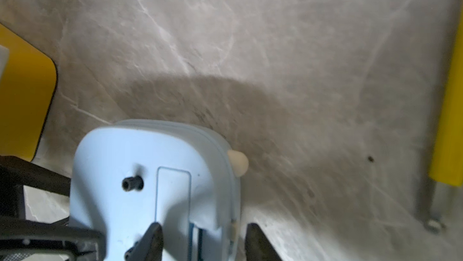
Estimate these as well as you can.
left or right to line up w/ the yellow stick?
Right.
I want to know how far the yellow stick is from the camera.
About 8.3 centimeters.
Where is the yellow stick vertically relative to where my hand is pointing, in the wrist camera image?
4.7 centimeters up.
